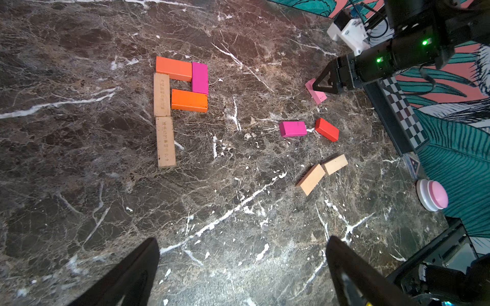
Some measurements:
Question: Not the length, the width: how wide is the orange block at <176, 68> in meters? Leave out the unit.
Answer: 0.034

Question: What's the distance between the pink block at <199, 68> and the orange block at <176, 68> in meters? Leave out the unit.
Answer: 0.043

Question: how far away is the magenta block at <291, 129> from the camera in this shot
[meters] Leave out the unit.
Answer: 0.370

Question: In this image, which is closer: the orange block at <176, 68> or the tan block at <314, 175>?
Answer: orange block

